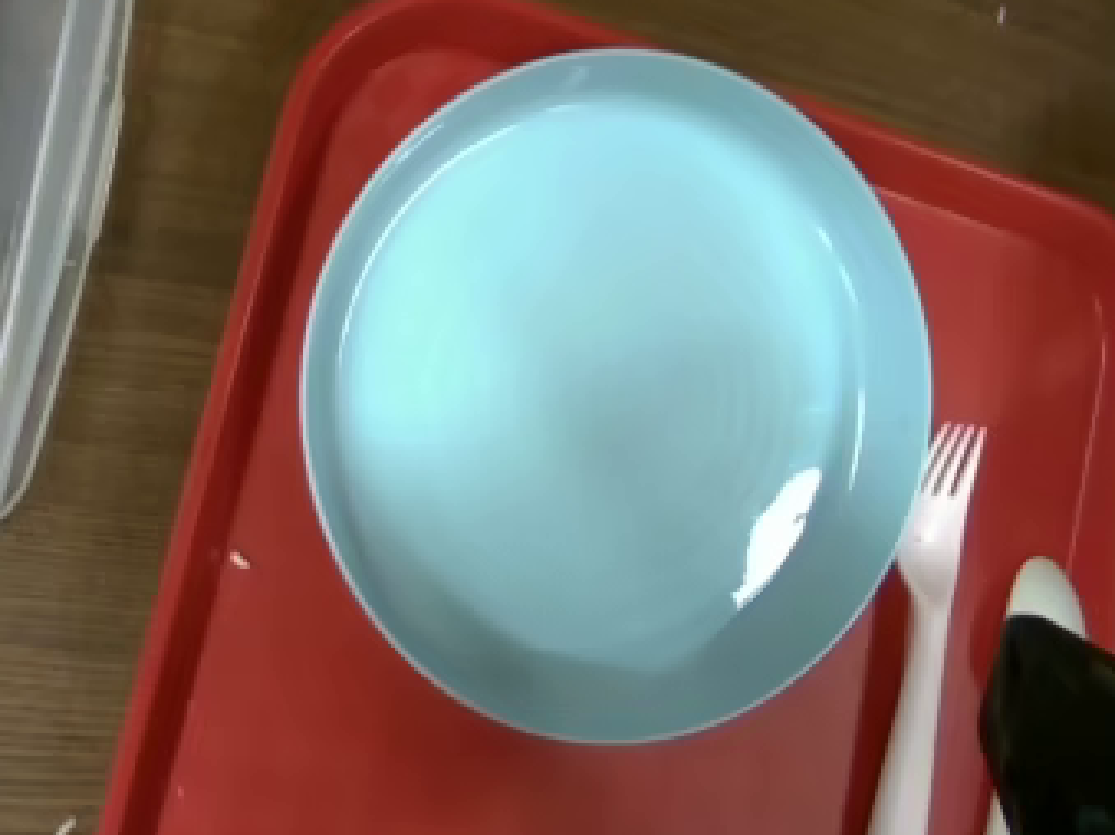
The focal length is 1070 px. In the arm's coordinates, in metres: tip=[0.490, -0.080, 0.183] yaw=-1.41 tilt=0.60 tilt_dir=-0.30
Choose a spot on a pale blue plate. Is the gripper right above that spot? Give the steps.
Pale blue plate: at (616, 396)
Spot straight below the gripper: (257, 475)
Gap right in the picture: about 0.099 m
Gap up in the picture: about 0.020 m
Picture right, in the arm's axes = (cos(yaw), sin(yaw)) = (cos(-1.41), sin(-1.41)) = (0.160, -0.987)
Picture up, in the arm's axes = (-sin(yaw), cos(yaw)) = (0.987, 0.160)
Move = gap right * picture right + gap up * picture up = 0.099 * (0.160, -0.987) + 0.020 * (0.987, 0.160) = (0.036, -0.095) m
New position = tip + move = (0.490, -0.080) + (0.036, -0.095) = (0.526, -0.175) m
Length of the move = sqrt(0.036^2 + (-0.095)^2) = 0.102 m
Lined up (within 0.02 m)? 0.102 >= 0.02, so no
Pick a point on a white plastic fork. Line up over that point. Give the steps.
White plastic fork: at (929, 553)
Spot straight below the gripper: (257, 475)
Gap right in the picture: about 0.203 m
Gap up in the picture: about -0.027 m
Picture right, in the arm's axes = (cos(yaw), sin(yaw)) = (cos(-1.41), sin(-1.41)) = (0.160, -0.987)
Picture up, in the arm's axes = (-sin(yaw), cos(yaw)) = (0.987, 0.160)
Move = gap right * picture right + gap up * picture up = 0.203 * (0.160, -0.987) + (-0.027) * (0.987, 0.160) = (0.006, -0.205) m
New position = tip + move = (0.490, -0.080) + (0.006, -0.205) = (0.496, -0.285) m
Length of the move = sqrt(0.006^2 + (-0.205)^2) = 0.205 m
Lined up before the move (within 0.02 m)? 0.205 >= 0.02, so no
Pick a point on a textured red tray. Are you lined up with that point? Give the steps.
Textured red tray: at (310, 770)
Spot straight below the gripper: (257, 475)
Gap right in the picture: about 0.015 m
Gap up in the picture: about -0.077 m
Picture right, in the arm's axes = (cos(yaw), sin(yaw)) = (cos(-1.41), sin(-1.41)) = (0.160, -0.987)
Picture up, in the arm's axes = (-sin(yaw), cos(yaw)) = (0.987, 0.160)
Move = gap right * picture right + gap up * picture up = 0.015 * (0.160, -0.987) + (-0.077) * (0.987, 0.160) = (-0.074, -0.027) m
New position = tip + move = (0.490, -0.080) + (-0.074, -0.027) = (0.416, -0.107) m
Length of the move = sqrt((-0.074)^2 + (-0.027)^2) = 0.079 m
Lined up (within 0.02 m)? 0.079 >= 0.02, so no
